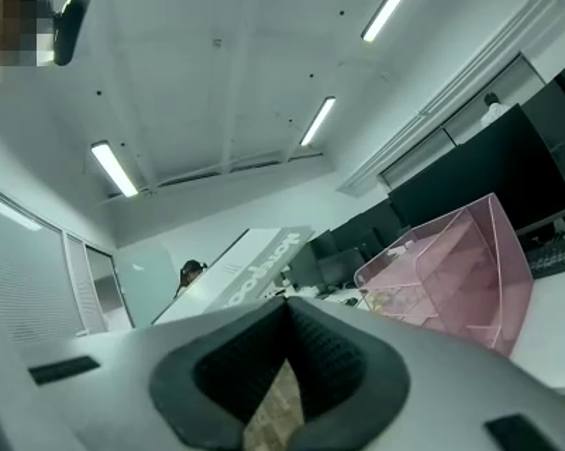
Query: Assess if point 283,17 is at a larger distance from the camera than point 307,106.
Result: no
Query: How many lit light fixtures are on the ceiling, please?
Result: Three light fixtures
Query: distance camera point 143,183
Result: 11.2 feet or so.
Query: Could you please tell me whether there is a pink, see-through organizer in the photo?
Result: Yes, there is a pink, see-through organizer on the right.
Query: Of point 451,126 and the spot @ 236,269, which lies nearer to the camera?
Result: the spot @ 236,269
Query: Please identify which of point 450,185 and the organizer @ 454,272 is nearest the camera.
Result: That would be the organizer @ 454,272.
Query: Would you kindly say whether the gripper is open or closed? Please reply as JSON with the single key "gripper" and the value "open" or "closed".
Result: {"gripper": "closed"}
